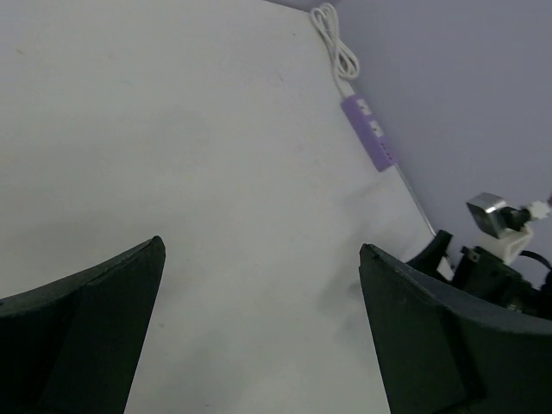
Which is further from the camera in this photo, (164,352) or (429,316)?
(164,352)

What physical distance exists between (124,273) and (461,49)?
76.5 centimetres

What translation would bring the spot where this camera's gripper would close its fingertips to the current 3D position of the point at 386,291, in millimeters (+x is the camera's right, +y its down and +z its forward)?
(43, 10, -38)

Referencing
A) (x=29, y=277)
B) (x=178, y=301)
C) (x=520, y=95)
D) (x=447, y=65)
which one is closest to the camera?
(x=29, y=277)

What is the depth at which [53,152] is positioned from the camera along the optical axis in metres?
0.283

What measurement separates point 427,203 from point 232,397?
0.658m

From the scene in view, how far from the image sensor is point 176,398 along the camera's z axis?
0.273 metres

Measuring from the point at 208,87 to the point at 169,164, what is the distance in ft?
0.464

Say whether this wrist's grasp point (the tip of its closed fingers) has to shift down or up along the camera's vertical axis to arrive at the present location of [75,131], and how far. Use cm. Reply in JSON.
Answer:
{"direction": "up", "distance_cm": 8.8}

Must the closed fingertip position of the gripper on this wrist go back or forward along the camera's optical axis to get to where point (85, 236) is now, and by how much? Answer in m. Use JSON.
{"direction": "forward", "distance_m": 0.126}

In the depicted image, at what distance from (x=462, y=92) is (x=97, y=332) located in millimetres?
776

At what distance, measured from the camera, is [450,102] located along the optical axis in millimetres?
698

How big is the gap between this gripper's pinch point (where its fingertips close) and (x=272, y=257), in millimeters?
252

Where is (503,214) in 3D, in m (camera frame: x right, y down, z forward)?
(0.230, 0.005, 0.336)

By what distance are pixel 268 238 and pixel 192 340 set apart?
0.488 feet

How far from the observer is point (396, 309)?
102 millimetres

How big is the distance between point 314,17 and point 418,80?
265 millimetres

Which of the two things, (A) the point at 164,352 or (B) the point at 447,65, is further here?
(B) the point at 447,65

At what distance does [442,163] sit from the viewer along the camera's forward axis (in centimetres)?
74.6

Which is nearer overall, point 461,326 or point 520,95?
point 461,326

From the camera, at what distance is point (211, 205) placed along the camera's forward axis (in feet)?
1.215

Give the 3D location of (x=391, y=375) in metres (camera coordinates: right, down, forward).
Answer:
(0.037, 0.053, 0.107)

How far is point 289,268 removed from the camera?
16.09 inches

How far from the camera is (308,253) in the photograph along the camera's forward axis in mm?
442

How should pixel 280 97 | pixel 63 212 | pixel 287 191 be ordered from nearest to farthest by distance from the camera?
1. pixel 63 212
2. pixel 287 191
3. pixel 280 97

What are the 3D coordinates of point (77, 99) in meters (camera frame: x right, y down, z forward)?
(-0.186, -0.103, 0.315)

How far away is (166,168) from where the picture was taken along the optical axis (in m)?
0.351
